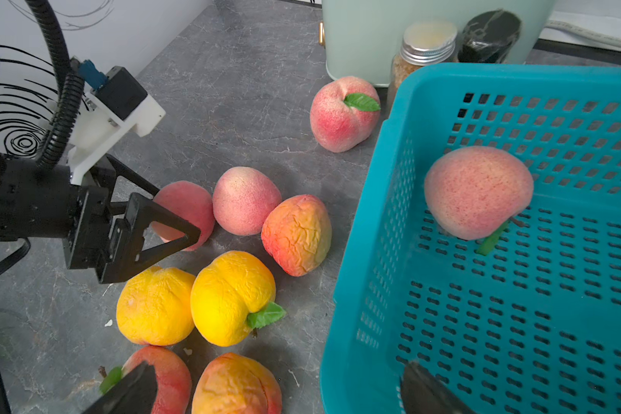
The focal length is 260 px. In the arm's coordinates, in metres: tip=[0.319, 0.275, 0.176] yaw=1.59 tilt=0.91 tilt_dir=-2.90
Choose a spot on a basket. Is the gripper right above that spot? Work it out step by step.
Basket: pixel (527, 325)
Spot straight below the gripper: (328, 334)
Offset right in the image ≈ 0.161 m
Offset up in the image ≈ 0.009 m
Image right, in the arm's axes = (cos(yaw), sin(yaw)) = (cos(1.59), sin(1.59)) = (-0.019, 1.000)
Image up, in the arm's axes = (-sin(yaw), cos(yaw)) = (-1.000, -0.019)
Move = offset right * image right + offset up * image up = 0.161 * (-0.019, 1.000) + 0.009 * (-1.000, -0.019) = (-0.012, 0.161) m
Target = tip + move = (0.319, 0.275) + (-0.012, 0.161) = (0.307, 0.436) m
Length of the move = sqrt((-0.012)^2 + 0.161^2) = 0.161 m
Lined up (within 0.02 m)? 0.161 >= 0.02, so no
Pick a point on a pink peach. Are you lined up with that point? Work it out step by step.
Pink peach: pixel (478, 183)
Spot straight below the gripper: (328, 334)
Offset right in the image ≈ 0.130 m
Offset up in the image ≈ 0.103 m
Image right, in the arm's axes = (cos(yaw), sin(yaw)) = (cos(1.59), sin(1.59)) = (-0.019, 1.000)
Image up, in the arm's axes = (-sin(yaw), cos(yaw)) = (-1.000, -0.019)
Move = offset right * image right + offset up * image up = 0.130 * (-0.019, 1.000) + 0.103 * (-1.000, -0.019) = (-0.105, 0.128) m
Target = tip + move = (0.319, 0.275) + (-0.105, 0.128) = (0.214, 0.403) m
Length of the move = sqrt((-0.105)^2 + 0.128^2) = 0.166 m
Lined up (within 0.02 m)? 0.166 >= 0.02, so no
